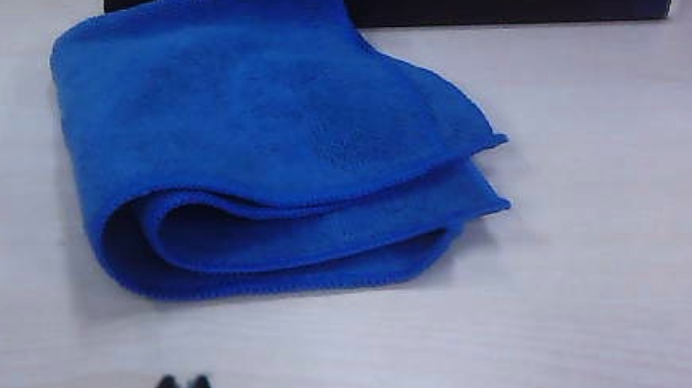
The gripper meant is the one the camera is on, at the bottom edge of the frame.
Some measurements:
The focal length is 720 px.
Measured against the claw, the rag at (267, 130) lies right.
Measured along the approach axis, the fingertips are short of the rag at (267, 130) by 18 centimeters.
